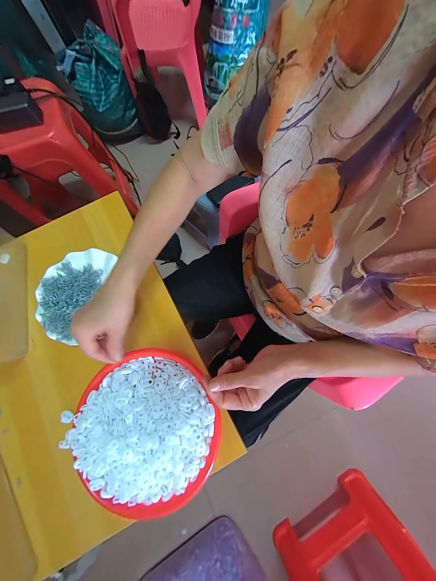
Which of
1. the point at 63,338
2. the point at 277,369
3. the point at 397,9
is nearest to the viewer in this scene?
the point at 397,9

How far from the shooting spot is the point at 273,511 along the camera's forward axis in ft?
2.333

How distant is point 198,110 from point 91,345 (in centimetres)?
122.8

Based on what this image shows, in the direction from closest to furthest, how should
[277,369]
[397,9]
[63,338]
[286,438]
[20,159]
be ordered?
[397,9] → [277,369] → [63,338] → [20,159] → [286,438]

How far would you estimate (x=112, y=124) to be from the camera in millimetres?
933

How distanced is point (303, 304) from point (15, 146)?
826 millimetres

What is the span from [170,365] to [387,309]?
33.1 cm

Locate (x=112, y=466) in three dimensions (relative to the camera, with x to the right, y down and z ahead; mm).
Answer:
(-157, 265, 295)

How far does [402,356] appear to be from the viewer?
279mm

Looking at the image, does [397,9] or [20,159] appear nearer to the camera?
[397,9]

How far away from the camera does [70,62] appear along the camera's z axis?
0.791 metres

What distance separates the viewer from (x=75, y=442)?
12.11 inches

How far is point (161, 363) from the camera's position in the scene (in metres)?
0.363

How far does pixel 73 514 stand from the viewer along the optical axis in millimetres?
314

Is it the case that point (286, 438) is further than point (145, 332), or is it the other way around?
point (286, 438)

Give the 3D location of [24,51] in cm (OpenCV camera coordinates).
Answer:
(-83.0, -102.6, 84.6)

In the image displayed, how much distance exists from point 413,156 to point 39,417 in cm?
63.7

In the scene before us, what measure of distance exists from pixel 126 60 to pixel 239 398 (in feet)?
4.048

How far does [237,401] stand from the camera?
0.267 m

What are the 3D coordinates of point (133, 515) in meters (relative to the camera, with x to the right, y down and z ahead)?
(-0.126, 0.335, 0.293)

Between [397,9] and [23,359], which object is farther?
[23,359]

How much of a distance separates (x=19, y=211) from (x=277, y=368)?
92.2cm

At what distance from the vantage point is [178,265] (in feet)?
2.928
